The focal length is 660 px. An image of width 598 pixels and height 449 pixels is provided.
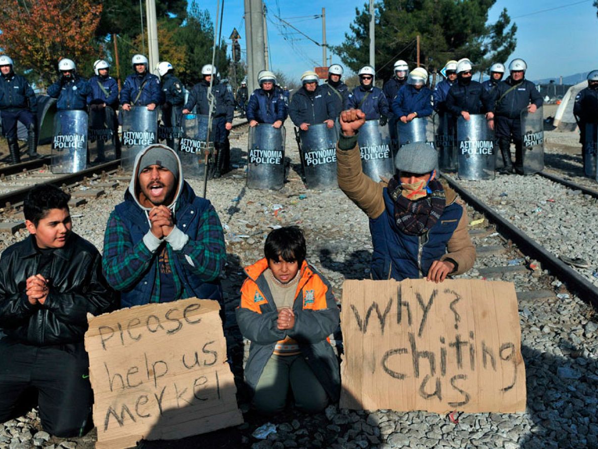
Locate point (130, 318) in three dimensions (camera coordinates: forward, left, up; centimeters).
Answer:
(353, 90, -50)

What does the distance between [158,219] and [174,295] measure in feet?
1.96

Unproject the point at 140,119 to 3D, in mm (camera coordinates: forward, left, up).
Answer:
(12294, 2964, 1960)

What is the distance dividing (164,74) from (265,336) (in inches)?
432

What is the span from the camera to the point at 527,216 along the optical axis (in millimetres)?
9064

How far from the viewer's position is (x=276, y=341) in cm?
383

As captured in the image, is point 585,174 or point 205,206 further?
point 585,174

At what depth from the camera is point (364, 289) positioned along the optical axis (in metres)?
3.80

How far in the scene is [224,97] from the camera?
1305 centimetres

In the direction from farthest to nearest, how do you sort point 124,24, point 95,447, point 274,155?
point 124,24
point 274,155
point 95,447

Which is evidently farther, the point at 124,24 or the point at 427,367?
the point at 124,24

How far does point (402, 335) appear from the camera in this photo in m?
3.77

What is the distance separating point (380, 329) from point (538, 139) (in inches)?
408

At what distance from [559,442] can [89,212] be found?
7.51m

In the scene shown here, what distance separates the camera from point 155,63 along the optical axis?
21.0 metres

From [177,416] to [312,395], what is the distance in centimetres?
76

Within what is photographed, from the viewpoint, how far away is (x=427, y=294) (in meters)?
3.78

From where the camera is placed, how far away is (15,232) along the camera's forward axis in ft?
26.4

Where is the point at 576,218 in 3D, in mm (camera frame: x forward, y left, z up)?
(8767, -3731, 84)

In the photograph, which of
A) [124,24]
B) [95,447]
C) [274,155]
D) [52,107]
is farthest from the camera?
[124,24]

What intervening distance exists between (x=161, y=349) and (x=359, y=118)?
1.61 meters

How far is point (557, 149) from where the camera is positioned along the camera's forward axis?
19.0 m
